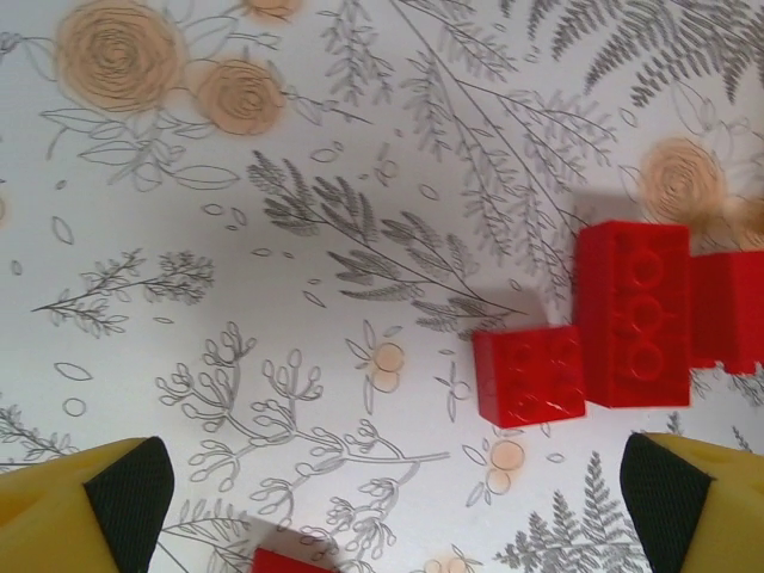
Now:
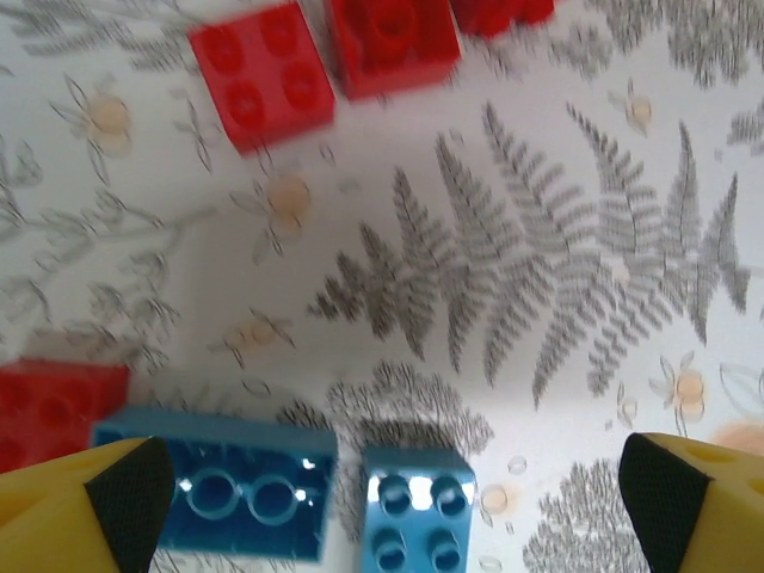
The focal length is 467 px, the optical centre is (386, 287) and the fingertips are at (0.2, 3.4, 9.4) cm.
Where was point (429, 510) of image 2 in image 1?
out of view
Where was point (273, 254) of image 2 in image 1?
[483, 501]
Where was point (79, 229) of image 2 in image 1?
[337, 445]
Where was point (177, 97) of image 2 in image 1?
[444, 354]
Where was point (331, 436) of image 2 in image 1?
out of view
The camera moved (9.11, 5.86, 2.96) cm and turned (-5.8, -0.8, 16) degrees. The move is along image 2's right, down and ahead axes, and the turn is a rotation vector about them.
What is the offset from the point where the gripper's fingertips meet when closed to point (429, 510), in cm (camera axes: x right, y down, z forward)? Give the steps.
In image 1: out of view, so can't triangulate
Depth by eye ≈ 13.6 cm
Right of the camera = (x − centre x) × depth ÷ focal length = (429 − 386) × 13.6 ÷ 467 = 1.3 cm
Down from the camera = (y − centre y) × depth ÷ focal length = (510 − 287) × 13.6 ÷ 467 = 6.5 cm
From the fingertips = (right, down, depth) − fingertips = (1.3, 6.5, 13.6) − (0.2, 3.4, 9.4) = (1.1, 3.1, 4.2) cm
Between the fingers? no
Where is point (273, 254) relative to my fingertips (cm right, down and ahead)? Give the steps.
In image 1: (483, 501)
Lens distortion: small
Without the rotation = (483, 501) rotated by (5.8, 0.8, -16) degrees = (533, 413)
Disparity in x = 533 − 273 = 260 px
Pixels from centre = 533 − 386 = 147 px
Depth = (focal length × move right − pixels from centre × move ahead) ÷ disparity = (467 × 9.11 − 147 × 2.96) ÷ 260 = (4254.37 − 435.12) ÷ 260 = 3819.25 ÷ 260 = 14.7 cm
Right of the camera = (x − centre x) × depth ÷ focal length = (273 − 386) × 14.7 ÷ 467 = -3.6 cm
Down from the camera = (y − centre y) × depth ÷ focal length = (254 − 287) × 14.7 ÷ 467 = -1.0 cm
From the fingertips = (right, down, depth) − fingertips = (-3.6, -1.0, 14.7) − (0.2, 3.4, 9.4) = (-3.8, -4.4, 5.3) cm
Between the fingers? no
